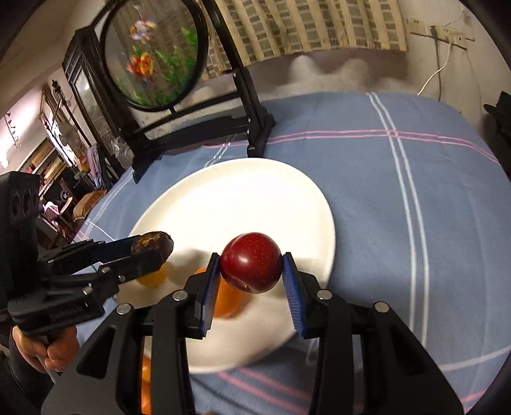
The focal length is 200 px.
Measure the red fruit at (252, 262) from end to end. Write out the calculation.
Real size ≈ 3.6 cm
Opposite edges: (224, 249), (281, 275)
Size in pixels = √((281 − 224)² + (275 − 249)²) = 63 px
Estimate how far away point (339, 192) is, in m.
0.199
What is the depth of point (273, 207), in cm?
21.4
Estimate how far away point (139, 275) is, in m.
0.120
